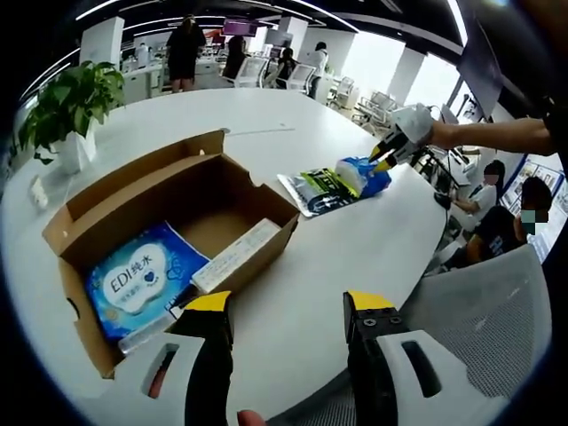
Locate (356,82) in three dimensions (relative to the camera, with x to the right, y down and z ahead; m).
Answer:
(1.760, -3.465, 3.967)

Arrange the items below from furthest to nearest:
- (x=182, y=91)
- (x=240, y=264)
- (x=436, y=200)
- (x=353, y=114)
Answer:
(x=353, y=114), (x=182, y=91), (x=436, y=200), (x=240, y=264)

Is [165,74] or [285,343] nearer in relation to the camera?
[285,343]

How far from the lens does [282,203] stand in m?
0.231

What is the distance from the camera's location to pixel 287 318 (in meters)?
0.216

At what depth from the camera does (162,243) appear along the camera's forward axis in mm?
208

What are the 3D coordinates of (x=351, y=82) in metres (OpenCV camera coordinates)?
(1.476, -3.165, 3.658)

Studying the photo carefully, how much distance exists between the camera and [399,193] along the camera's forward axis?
0.504 meters

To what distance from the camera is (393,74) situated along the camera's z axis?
327.5 centimetres

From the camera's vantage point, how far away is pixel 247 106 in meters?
0.672

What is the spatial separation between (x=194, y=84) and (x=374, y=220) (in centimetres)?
305.8

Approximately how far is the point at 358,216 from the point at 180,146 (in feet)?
1.327

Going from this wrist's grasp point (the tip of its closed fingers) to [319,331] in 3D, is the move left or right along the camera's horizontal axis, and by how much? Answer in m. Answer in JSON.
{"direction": "right", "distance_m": 0.040}

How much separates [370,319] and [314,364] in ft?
0.570

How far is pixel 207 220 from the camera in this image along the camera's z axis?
277 mm

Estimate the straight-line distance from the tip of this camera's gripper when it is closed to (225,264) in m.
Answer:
0.085

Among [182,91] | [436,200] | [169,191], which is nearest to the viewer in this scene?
[169,191]

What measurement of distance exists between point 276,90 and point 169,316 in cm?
124.6

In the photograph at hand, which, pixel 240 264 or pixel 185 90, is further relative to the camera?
pixel 185 90

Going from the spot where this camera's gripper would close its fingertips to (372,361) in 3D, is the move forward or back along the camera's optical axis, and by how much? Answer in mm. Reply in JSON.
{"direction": "back", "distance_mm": 77}

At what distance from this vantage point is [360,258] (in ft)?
1.010

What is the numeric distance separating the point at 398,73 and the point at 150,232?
5.461 m

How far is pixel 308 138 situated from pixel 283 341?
1.839 feet

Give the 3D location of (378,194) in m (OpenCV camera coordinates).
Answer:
(0.232, -0.044, 0.458)

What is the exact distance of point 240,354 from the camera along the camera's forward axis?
168 millimetres

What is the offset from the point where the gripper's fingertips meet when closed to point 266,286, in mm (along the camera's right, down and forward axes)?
(-31, 51, 115)

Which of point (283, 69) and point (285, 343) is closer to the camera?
point (285, 343)
